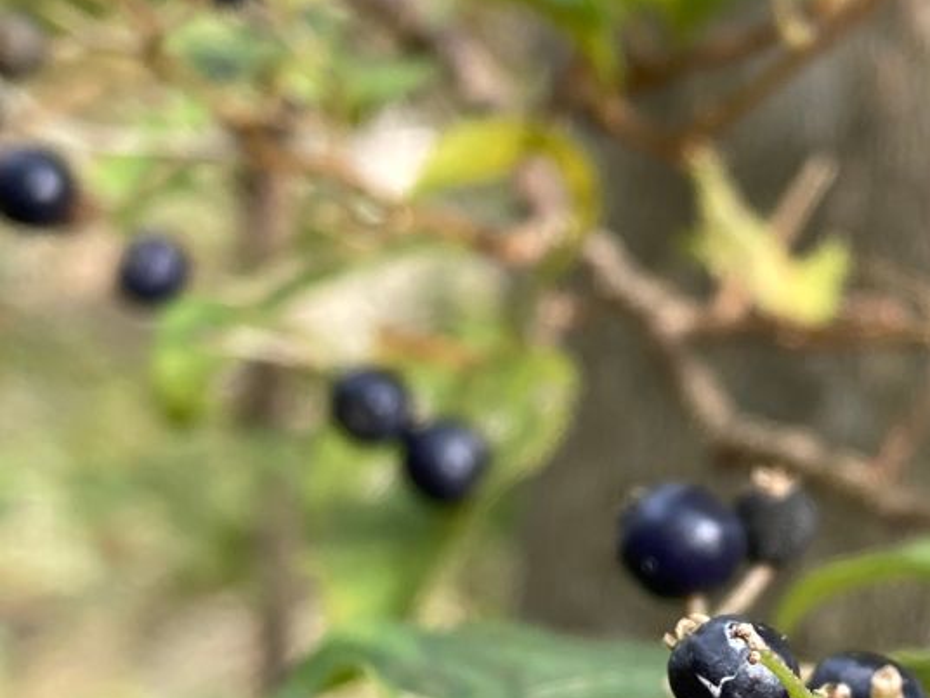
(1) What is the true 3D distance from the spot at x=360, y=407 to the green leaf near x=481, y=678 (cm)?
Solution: About 7.0 centimetres.
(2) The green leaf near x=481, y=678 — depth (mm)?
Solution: The green leaf near x=481, y=678 sits about 129 millimetres away.
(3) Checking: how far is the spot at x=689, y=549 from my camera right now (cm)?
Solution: Its depth is about 13.4 centimetres.
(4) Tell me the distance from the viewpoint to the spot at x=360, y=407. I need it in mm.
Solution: The camera is 193 millimetres from the spot at x=360, y=407.
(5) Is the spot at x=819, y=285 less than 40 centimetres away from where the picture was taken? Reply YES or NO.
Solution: YES
